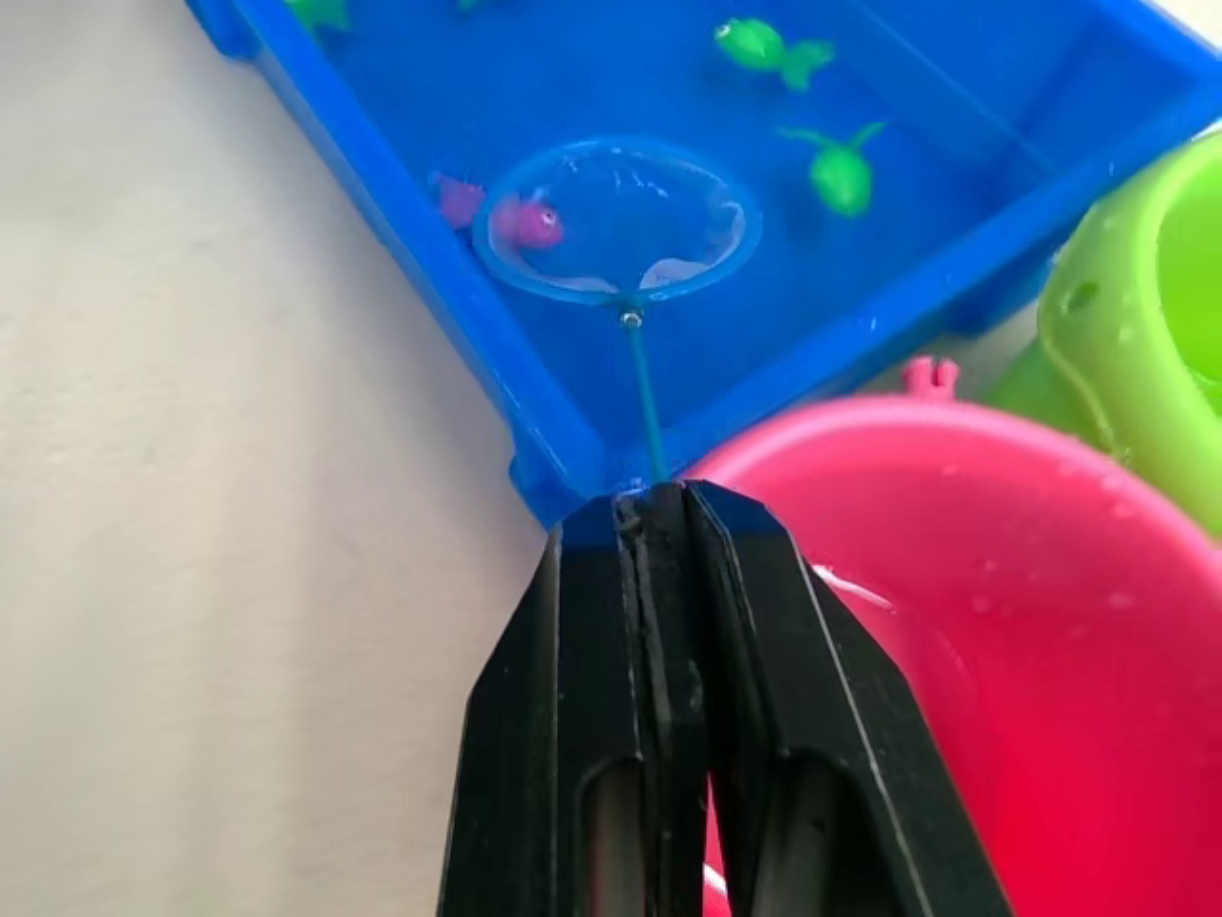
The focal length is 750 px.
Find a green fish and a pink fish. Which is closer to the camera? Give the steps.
Green fish: at (753, 42), depth ≈ 26.7 cm
Pink fish: at (527, 224), depth ≈ 21.5 cm
Compare the depths: 21.5 < 26.7
Closer: pink fish
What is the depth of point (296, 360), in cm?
22.8
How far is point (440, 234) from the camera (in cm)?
17.1
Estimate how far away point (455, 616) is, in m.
0.200
